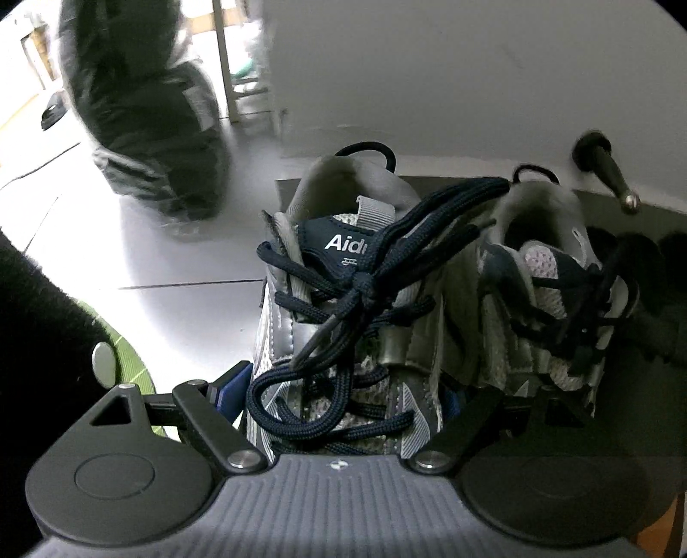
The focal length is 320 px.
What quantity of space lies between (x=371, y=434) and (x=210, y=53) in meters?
0.44

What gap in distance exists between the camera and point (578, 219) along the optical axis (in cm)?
15.2

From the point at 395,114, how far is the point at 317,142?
54 millimetres

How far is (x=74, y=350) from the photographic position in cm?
15.3

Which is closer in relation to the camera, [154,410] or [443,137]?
[154,410]

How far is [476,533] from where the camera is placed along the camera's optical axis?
0.119ft

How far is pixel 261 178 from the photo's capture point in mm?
312

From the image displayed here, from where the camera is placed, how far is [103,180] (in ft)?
1.09

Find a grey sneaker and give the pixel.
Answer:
[344,301]

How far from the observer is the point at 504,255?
0.13 meters

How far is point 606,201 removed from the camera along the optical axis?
21.3 centimetres

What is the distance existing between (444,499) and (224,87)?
1.491 feet

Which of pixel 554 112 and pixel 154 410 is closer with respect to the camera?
pixel 154 410

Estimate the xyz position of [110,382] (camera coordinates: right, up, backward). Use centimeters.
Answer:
(-17.5, -6.8, -18.5)

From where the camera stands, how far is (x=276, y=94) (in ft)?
0.53

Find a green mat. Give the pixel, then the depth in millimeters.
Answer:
(129, 356), 211 millimeters

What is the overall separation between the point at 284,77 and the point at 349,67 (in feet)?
0.12

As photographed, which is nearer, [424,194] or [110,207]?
[424,194]

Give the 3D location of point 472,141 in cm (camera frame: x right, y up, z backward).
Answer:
(9.1, 10.6, -19.3)
